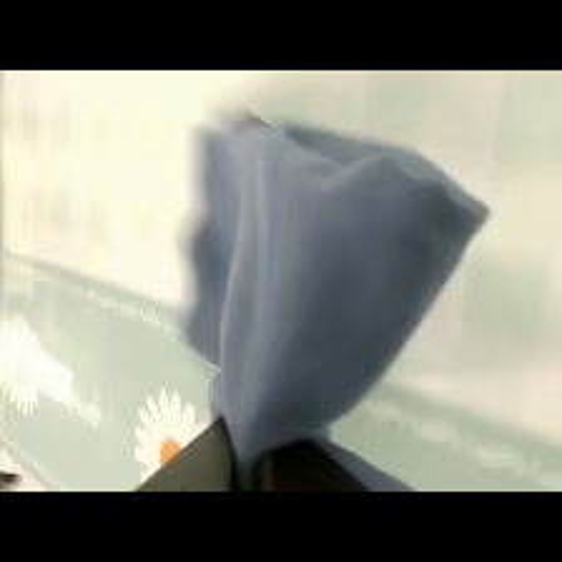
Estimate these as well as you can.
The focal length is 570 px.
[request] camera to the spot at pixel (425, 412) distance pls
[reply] Roughly 32.0 centimetres.
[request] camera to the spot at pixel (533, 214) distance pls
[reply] Roughly 26.5 centimetres.
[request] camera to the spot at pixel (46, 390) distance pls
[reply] Roughly 69.9 centimetres.
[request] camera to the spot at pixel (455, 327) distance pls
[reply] Roughly 30.1 centimetres.
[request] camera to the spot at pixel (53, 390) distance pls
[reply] Roughly 67.7 centimetres.
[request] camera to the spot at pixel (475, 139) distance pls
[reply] Roughly 28.0 centimetres.
